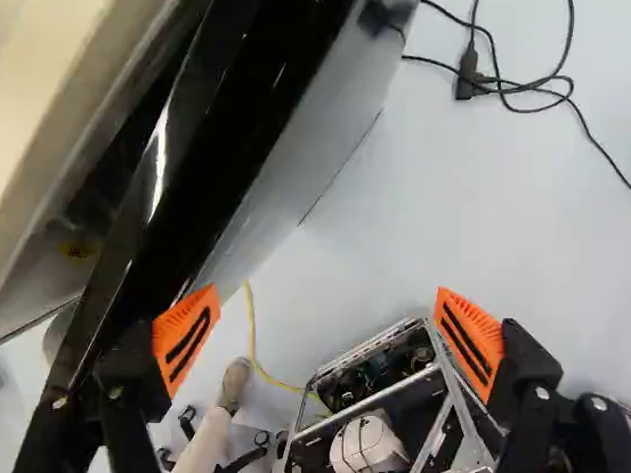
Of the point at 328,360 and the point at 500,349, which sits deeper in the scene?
the point at 328,360

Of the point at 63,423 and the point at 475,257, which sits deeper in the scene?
the point at 475,257

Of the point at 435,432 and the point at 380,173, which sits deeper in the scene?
the point at 380,173

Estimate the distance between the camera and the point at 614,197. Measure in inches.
30.4 inches

